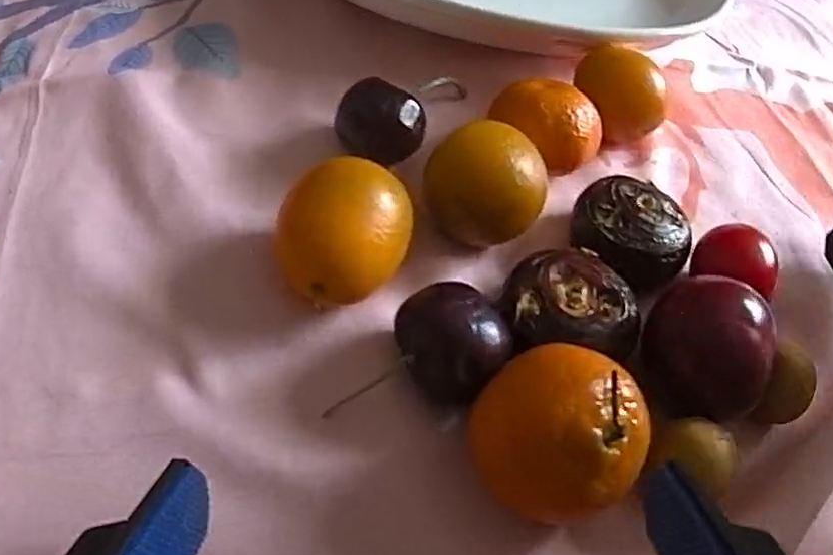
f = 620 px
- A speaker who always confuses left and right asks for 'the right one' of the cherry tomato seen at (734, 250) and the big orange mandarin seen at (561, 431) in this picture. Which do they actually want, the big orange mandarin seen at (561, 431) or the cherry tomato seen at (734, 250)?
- The big orange mandarin.
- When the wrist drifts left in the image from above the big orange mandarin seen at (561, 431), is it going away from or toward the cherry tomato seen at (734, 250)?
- Away from.
